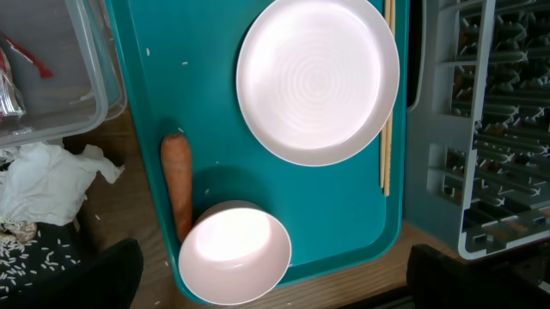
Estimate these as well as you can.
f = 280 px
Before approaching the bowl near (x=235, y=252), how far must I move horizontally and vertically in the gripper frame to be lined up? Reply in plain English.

Move 4.7 cm to the left and 18.2 cm down.

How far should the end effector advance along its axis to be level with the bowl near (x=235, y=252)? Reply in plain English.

About 18.0 cm.

